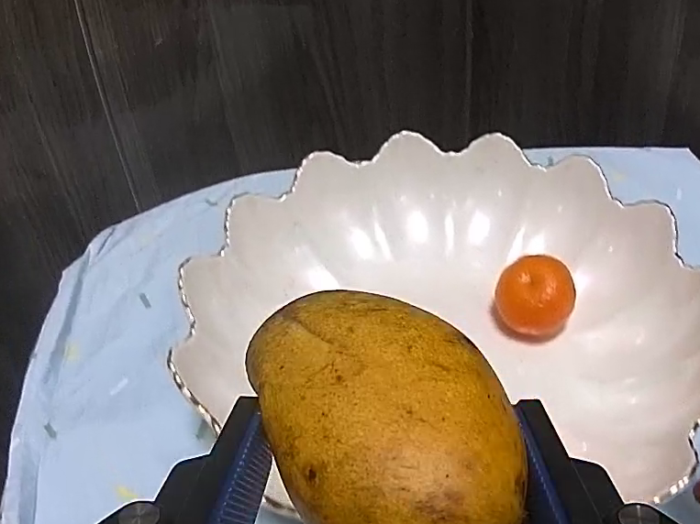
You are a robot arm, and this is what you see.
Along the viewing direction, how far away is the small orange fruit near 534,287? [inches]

That's 12 inches.

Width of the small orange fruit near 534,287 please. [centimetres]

Maybe 5 centimetres.

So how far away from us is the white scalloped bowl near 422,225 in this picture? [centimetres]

Maybe 37 centimetres.

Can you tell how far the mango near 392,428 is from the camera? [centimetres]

Somewhere near 9 centimetres.

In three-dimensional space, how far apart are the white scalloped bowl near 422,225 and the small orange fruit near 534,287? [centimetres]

Estimated: 10 centimetres.

